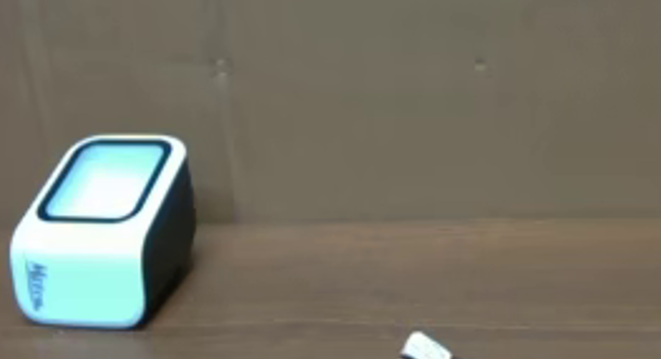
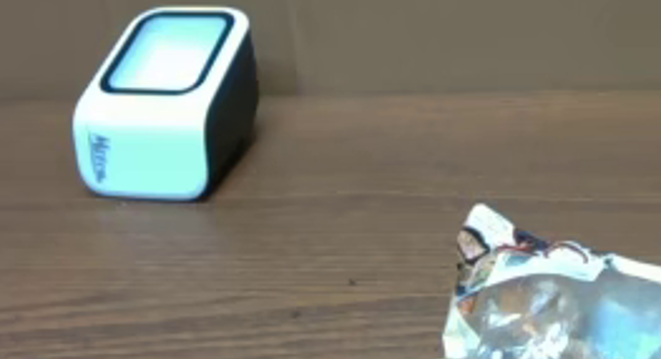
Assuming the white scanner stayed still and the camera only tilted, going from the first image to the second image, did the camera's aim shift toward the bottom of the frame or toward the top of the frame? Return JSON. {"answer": "toward the bottom of the frame"}
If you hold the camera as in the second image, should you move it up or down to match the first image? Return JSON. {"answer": "up"}
